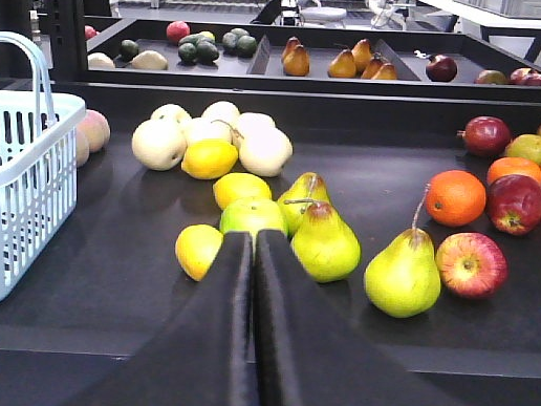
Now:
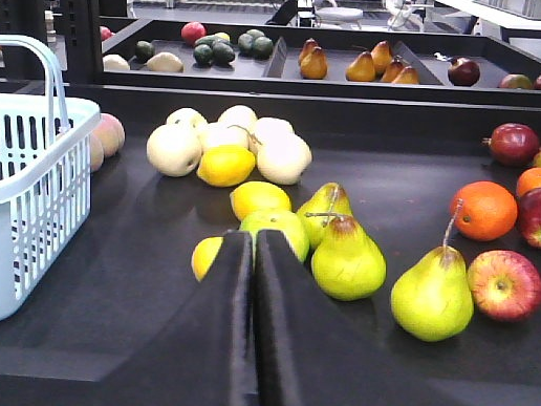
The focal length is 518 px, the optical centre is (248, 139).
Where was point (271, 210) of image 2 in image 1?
[251, 198]
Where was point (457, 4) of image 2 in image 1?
[438, 3]
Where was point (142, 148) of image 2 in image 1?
[127, 144]
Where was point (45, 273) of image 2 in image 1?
[34, 261]
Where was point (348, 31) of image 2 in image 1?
[330, 30]
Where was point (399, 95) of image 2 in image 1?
[379, 91]
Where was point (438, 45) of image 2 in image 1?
[418, 43]
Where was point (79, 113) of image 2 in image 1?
[65, 108]
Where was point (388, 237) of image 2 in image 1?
[364, 224]
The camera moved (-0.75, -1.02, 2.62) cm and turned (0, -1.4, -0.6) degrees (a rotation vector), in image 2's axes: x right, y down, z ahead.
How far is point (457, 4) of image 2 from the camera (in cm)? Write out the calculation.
Match in image 1: (438, 3)
Lens distortion: small
Without the rotation = (438, 3) rotated by (0, 1.4, 0.6) degrees = (454, 4)
Disparity in x = 454 - 457 = -3 px, too small to triangulate
Depth ≈ 278.3 cm
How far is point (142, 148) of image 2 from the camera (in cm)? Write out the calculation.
Match in image 1: (127, 144)
Lens distortion: small
Without the rotation = (127, 144) rotated by (0, 1.4, 0.6) degrees = (140, 143)
Disparity in y = 143 - 148 = -5 px, too small to triangulate
Depth ≈ 92.0 cm
